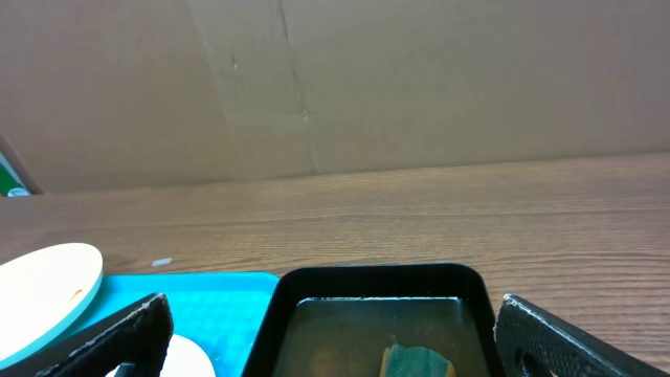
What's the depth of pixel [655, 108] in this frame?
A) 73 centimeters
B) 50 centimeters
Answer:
B)
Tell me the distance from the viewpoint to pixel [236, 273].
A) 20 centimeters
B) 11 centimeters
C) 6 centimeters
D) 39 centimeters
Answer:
D)
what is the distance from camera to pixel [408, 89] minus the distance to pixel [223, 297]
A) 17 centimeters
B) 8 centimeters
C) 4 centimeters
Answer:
A)
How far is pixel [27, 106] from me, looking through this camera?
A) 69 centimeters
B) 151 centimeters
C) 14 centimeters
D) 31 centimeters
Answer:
A)
